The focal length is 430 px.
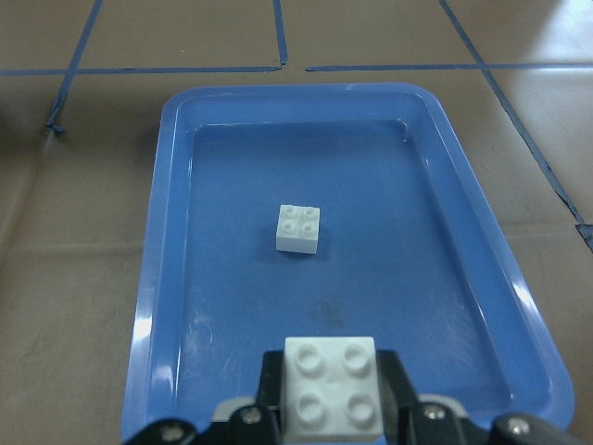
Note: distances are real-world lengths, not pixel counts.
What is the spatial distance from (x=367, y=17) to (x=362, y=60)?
0.350 ft

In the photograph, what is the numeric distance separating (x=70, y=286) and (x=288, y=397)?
0.255m

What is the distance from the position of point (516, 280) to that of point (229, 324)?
204 millimetres

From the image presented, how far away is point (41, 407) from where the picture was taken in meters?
0.267

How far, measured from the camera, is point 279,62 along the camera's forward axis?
1.669 feet

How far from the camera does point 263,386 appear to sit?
12.7cm

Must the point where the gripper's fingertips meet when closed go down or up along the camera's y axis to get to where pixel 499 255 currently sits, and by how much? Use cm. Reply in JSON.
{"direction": "up", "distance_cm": 3.4}

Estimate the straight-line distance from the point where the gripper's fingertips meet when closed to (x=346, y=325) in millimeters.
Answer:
150

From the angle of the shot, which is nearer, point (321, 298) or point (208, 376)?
point (208, 376)

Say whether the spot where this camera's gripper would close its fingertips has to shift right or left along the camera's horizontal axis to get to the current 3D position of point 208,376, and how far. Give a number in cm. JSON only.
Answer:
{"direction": "left", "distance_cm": 7.2}

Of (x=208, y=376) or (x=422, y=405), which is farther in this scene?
(x=208, y=376)

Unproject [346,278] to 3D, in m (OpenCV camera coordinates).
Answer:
(0.035, 0.046, 0.331)

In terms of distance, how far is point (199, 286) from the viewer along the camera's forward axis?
1.055 ft

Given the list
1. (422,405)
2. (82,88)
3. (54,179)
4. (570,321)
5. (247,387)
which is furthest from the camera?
(82,88)

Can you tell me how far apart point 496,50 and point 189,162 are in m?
0.415

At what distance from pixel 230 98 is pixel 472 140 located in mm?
247

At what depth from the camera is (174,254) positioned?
1.060ft

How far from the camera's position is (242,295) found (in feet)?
1.047

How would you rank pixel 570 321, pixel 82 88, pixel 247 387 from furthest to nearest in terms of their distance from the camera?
pixel 82 88 > pixel 570 321 > pixel 247 387

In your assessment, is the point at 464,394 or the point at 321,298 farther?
the point at 321,298

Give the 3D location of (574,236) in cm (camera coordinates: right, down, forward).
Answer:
(23.5, 1.5, 36.7)

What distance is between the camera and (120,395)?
10.77 inches

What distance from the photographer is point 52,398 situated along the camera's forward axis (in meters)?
0.271

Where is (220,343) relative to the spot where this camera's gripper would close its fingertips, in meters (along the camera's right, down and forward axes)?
(-0.067, 0.026, 0.136)

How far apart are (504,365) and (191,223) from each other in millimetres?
258

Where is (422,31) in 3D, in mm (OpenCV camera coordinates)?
(161, -251, 569)

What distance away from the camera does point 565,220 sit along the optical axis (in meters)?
0.379
